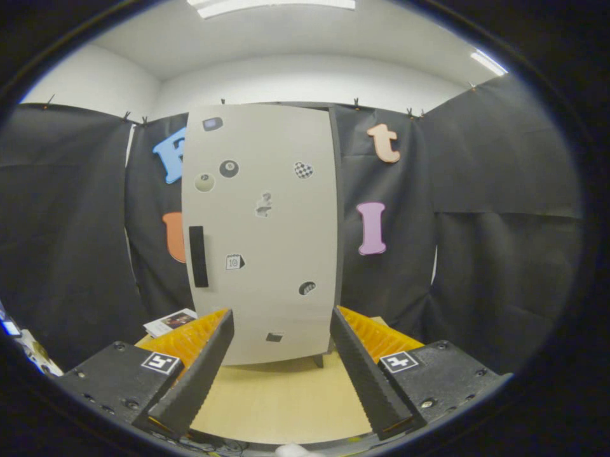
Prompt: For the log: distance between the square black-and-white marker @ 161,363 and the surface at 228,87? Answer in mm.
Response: 1677

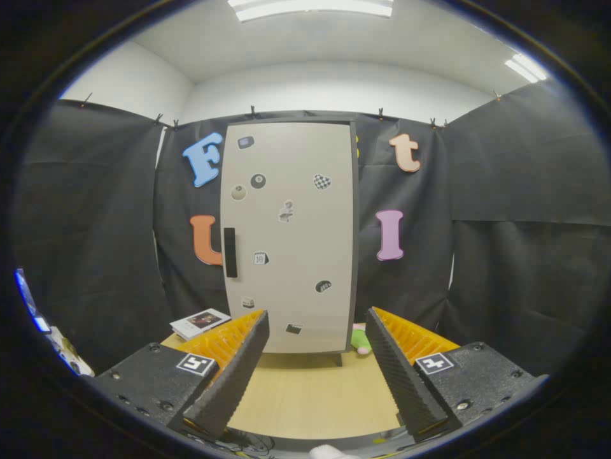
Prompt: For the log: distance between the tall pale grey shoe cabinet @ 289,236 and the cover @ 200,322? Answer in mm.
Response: 653

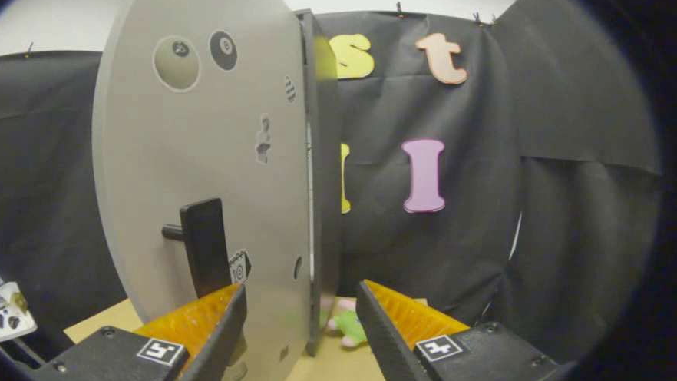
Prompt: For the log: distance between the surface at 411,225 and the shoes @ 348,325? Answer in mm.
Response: 502

